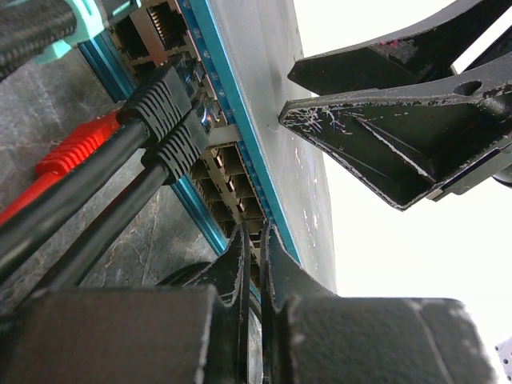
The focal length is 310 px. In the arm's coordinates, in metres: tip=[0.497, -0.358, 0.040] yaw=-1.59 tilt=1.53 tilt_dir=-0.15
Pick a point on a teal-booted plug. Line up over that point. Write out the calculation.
Teal-booted plug: at (98, 15)
Going straight down, the gripper lands at: (206, 239)
Offset right in the image ≈ -0.107 m
Offset up in the image ≈ 0.002 m
Image right, in the arm's axes = (cos(yaw), sin(yaw)) = (cos(-1.59), sin(-1.59)) = (-0.019, -1.000)
Image up, in the arm's axes = (-sin(yaw), cos(yaw)) = (1.000, -0.019)
Move = offset right · image right + offset up · image up = -0.107 · (-0.019, -1.000) + 0.002 · (1.000, -0.019) = (0.004, 0.107) m
Goal = tip + move = (0.497, -0.358) + (0.004, 0.107) = (0.501, -0.251) m
Length of the move = √(0.004² + 0.107²) = 0.107 m
Lined up before the move (within 0.02 m)? 0.107 ≥ 0.02, so no
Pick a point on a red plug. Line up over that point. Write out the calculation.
Red plug: at (90, 135)
Going straight down, the gripper lands at: (206, 239)
Offset right in the image ≈ -0.087 m
Offset up in the image ≈ -0.009 m (measured in the arm's xy plane; from this camera angle, the point appears above the landing spot)
Image right, in the arm's axes = (cos(yaw), sin(yaw)) = (cos(-1.59), sin(-1.59)) = (-0.019, -1.000)
Image up, in the arm's axes = (-sin(yaw), cos(yaw)) = (1.000, -0.019)
Move = offset right · image right + offset up · image up = -0.087 · (-0.019, -1.000) + (-0.009) · (1.000, -0.019) = (-0.007, 0.087) m
Goal = tip + move = (0.497, -0.358) + (-0.007, 0.087) = (0.490, -0.271) m
Length of the move = √((-0.007)² + 0.087²) = 0.087 m
Lined up before the move (within 0.02 m)? 0.087 ≥ 0.02, so no
